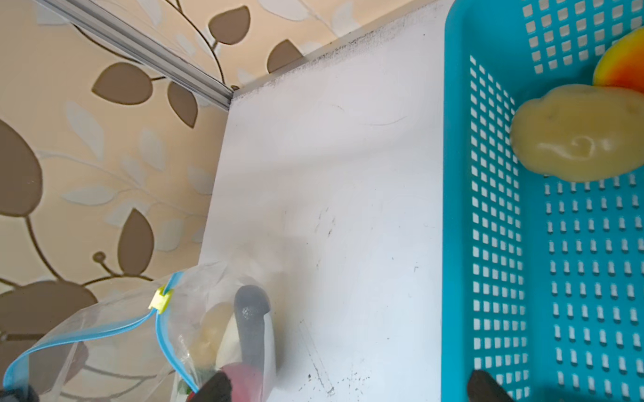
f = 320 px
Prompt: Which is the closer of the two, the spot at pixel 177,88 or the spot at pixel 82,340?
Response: the spot at pixel 82,340

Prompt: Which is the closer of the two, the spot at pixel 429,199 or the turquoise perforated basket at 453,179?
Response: the turquoise perforated basket at 453,179

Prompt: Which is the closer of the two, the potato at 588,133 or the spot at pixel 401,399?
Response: the potato at 588,133

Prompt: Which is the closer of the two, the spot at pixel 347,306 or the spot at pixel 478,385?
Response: the spot at pixel 478,385

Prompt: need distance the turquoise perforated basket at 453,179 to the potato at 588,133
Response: ~0.097 m

